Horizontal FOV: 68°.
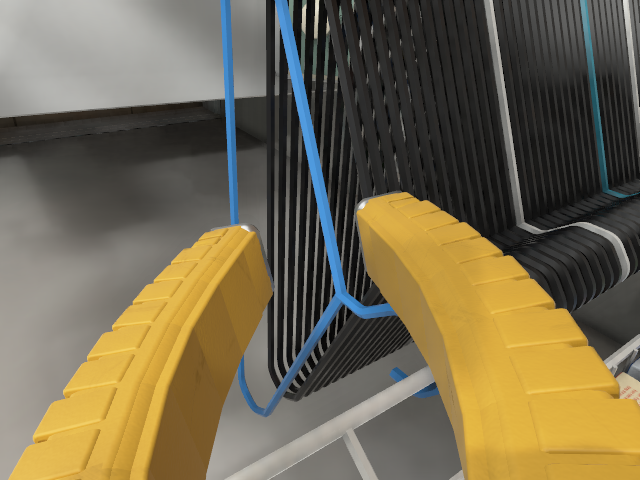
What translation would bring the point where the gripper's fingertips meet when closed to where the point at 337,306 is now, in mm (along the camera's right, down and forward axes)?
(13, 36, 117)

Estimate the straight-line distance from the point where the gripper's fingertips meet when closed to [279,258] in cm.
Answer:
26.5

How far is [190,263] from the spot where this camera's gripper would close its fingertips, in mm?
46

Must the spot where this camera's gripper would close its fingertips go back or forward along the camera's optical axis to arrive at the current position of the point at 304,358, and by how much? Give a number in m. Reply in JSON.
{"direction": "forward", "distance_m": 0.172}

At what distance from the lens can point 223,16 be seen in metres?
0.309

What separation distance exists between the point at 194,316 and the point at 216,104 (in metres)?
1.675

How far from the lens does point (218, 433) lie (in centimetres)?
55.1

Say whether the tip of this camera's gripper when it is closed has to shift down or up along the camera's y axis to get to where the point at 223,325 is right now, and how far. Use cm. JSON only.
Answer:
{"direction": "down", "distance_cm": 2.0}

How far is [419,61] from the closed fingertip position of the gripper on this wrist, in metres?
0.201

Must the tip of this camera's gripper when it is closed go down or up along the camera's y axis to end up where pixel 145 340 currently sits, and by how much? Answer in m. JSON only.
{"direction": "down", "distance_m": 0.019}

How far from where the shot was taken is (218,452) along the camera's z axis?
53.0 centimetres

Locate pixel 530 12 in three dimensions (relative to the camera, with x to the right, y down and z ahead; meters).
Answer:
(0.168, -0.181, 0.380)

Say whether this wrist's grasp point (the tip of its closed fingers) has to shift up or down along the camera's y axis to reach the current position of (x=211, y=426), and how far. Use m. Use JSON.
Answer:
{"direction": "down", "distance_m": 0.040}

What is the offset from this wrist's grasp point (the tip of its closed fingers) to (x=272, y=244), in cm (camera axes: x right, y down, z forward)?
(-3.9, 0.0, 24.8)

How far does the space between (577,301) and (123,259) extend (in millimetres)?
769

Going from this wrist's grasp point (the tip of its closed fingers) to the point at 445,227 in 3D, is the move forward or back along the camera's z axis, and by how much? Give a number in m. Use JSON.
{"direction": "back", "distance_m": 0.042}

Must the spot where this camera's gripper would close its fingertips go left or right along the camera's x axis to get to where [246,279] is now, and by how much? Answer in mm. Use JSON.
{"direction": "left", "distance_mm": 21}

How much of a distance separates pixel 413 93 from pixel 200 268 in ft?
0.734

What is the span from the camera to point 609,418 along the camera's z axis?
63mm

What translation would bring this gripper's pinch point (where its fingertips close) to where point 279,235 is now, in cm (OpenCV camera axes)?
(-3.3, -0.8, 25.0)
